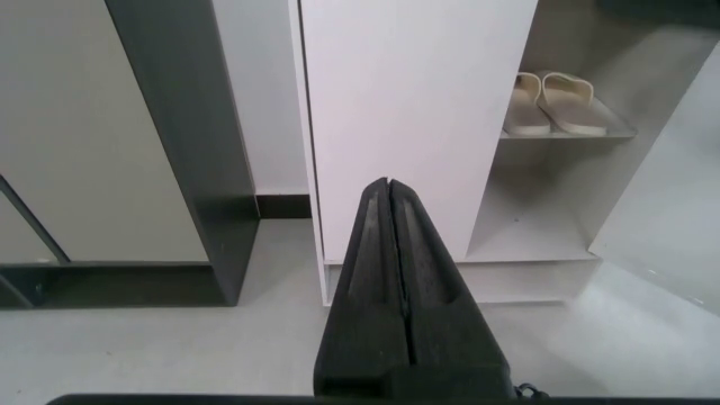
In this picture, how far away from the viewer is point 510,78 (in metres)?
0.423

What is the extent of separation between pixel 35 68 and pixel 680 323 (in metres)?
1.077

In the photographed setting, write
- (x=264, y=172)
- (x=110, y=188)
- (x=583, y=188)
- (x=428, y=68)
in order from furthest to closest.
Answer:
(x=264, y=172) → (x=583, y=188) → (x=110, y=188) → (x=428, y=68)

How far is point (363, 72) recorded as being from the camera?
416mm

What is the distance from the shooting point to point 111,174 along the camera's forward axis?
0.503 meters

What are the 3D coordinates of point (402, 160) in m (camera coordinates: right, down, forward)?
(0.060, -0.064, 0.496)

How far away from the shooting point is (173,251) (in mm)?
603

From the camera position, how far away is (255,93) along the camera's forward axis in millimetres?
702

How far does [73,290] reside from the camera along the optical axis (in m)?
0.714

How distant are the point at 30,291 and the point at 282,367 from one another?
498 mm

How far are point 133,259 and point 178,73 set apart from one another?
0.320 metres

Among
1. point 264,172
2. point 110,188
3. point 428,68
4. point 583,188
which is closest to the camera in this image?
point 428,68

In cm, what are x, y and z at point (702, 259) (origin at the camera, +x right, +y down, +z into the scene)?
(49.1, 7.2, 52.1)

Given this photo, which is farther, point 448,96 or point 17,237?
point 17,237

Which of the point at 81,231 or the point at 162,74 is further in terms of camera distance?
the point at 81,231

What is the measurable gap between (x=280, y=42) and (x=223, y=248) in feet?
1.227

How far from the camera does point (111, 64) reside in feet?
1.328

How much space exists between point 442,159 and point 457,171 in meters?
0.031

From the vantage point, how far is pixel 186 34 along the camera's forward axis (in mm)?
515

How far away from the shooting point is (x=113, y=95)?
42.7 centimetres

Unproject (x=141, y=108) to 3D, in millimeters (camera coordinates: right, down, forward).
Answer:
(-255, -119, 438)

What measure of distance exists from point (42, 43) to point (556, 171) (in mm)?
826
